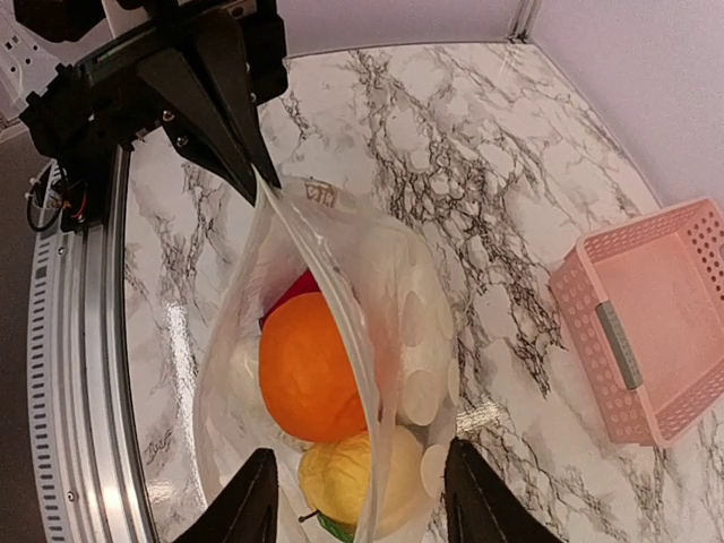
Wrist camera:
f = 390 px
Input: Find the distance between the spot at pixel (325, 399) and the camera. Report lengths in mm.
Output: 173 mm
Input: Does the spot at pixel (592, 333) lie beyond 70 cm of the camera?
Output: No
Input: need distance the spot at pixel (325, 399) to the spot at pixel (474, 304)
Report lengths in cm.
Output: 24 cm
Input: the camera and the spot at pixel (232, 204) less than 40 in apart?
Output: Yes
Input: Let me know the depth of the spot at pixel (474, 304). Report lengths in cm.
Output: 37 cm
